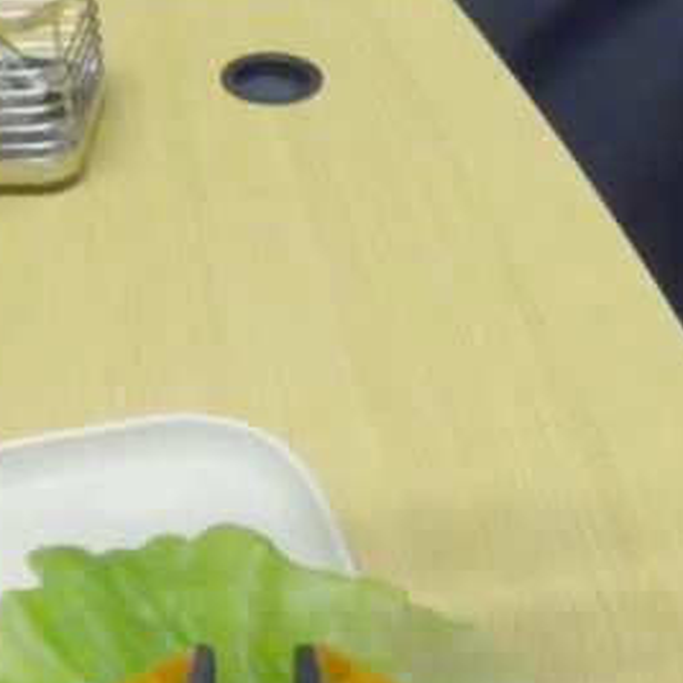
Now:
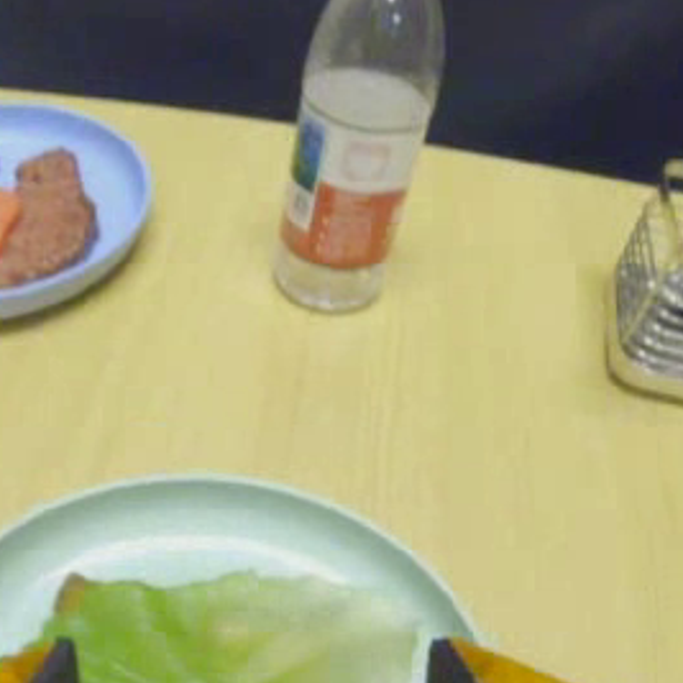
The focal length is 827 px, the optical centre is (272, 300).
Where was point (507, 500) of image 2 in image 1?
out of view
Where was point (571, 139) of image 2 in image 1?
out of view
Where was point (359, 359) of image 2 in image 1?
out of view
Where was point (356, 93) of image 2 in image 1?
out of view
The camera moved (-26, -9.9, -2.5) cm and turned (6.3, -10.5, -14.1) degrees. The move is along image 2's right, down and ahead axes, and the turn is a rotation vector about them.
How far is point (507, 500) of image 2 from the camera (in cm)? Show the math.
In image 1: out of view, so can't triangulate
Depth ≈ 35.3 cm
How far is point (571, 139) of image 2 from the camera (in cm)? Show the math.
In image 1: out of view, so can't triangulate
Depth ≈ 72.9 cm
